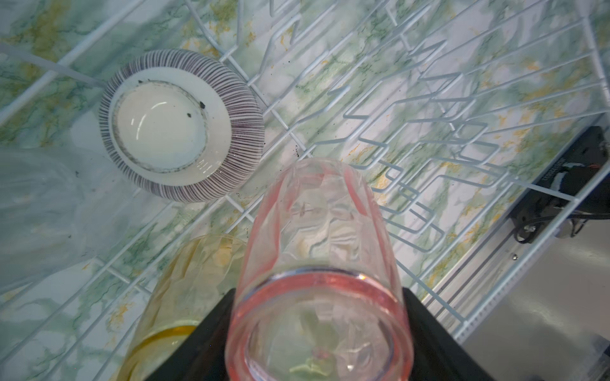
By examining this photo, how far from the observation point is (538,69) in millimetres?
298

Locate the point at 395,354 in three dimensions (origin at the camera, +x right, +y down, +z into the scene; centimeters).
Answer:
(2.4, 5.3, 6.8)

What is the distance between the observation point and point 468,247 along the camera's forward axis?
0.325m

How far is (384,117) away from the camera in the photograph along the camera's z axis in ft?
0.819

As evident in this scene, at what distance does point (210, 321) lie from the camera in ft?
0.212

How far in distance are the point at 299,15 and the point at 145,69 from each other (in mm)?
144

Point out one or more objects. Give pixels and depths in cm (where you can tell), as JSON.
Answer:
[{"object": "pink tumbler", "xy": [317, 264]}, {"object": "striped bowl", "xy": [181, 125], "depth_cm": 12.5}, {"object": "clear tumbler", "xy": [40, 211]}]

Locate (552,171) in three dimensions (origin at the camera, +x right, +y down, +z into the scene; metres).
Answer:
(0.365, -0.007, 0.333)

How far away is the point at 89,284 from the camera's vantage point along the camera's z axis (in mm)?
202

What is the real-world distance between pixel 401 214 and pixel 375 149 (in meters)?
0.087

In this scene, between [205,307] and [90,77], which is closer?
[205,307]

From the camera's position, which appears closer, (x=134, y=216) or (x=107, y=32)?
(x=107, y=32)

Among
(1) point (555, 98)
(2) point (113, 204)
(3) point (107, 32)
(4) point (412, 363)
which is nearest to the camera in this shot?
(4) point (412, 363)

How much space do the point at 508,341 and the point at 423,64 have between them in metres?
0.478

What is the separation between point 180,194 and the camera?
14.2cm

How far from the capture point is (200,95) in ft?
0.447

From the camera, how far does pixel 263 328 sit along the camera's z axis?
0.066 m

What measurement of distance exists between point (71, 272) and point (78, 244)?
0.027m
